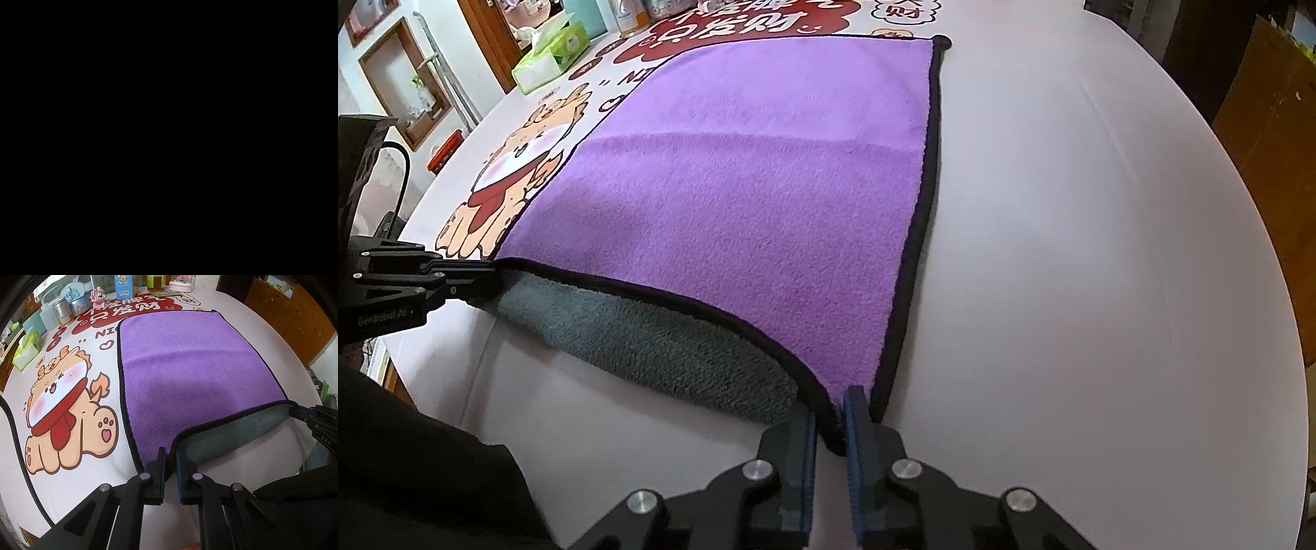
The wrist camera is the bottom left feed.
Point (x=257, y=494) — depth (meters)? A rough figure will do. 0.12 meters.
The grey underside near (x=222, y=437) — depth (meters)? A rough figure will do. 0.13 meters.
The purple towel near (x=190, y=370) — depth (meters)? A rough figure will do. 0.18 meters.
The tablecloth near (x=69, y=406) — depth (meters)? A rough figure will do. 0.15 meters.
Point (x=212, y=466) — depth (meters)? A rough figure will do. 0.14 meters.
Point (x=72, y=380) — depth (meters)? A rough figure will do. 0.17 meters.
